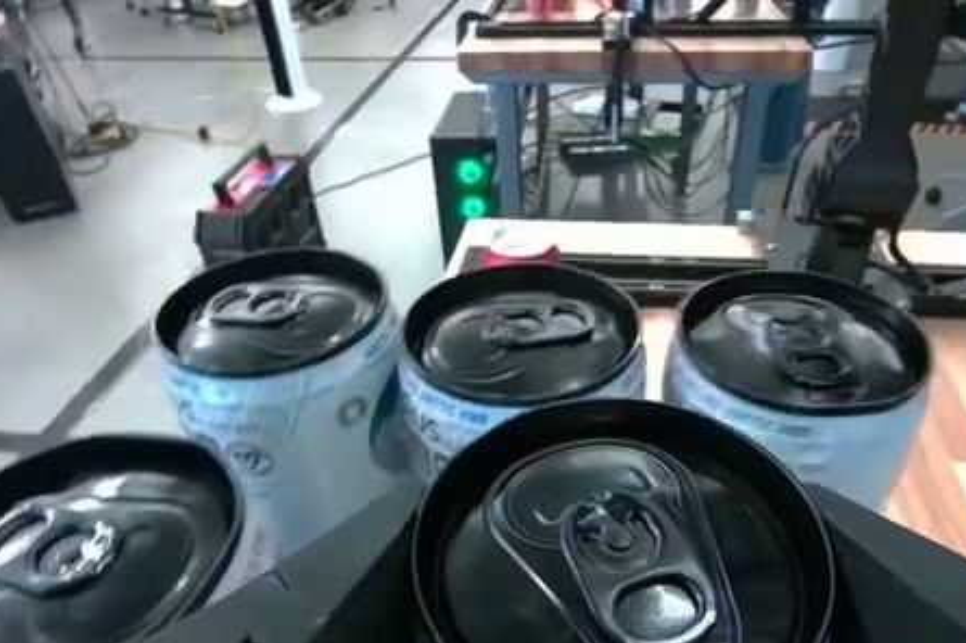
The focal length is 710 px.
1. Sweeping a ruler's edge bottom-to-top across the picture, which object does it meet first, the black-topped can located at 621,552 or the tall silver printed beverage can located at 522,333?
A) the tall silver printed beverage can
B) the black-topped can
B
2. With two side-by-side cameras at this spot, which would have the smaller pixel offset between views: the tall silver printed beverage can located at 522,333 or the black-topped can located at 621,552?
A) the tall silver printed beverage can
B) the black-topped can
A
